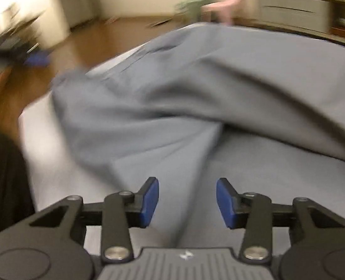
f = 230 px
> How far apart are the surface at column 236, row 162 and the surface at column 30, row 118 in real space, point to point?
Best guess: 48.3 cm.
> For this photo, is the surface at column 49, row 179 or the surface at column 30, row 118 closer to the camera?
It's the surface at column 49, row 179.
> Is the surface at column 236, row 162 more in the foreground than the surface at column 116, row 84? Write 1 for yes and 0 for no.
1
> Estimate the distance from the camera to the surface at column 127, row 30.
About 308.3 cm from the camera.
> depth of the surface at column 1, row 139
Looks like 32.3 cm.
> How far do you reckon the surface at column 54, row 192 is from the surface at column 1, row 139?
Somewhere around 15.4 cm.
> How far from the camera would you say the surface at column 54, row 192 is?
Approximately 28.8 cm.
> Between the surface at column 49, row 179 and the surface at column 127, row 30, what's the distance?
The distance is about 326.1 cm.
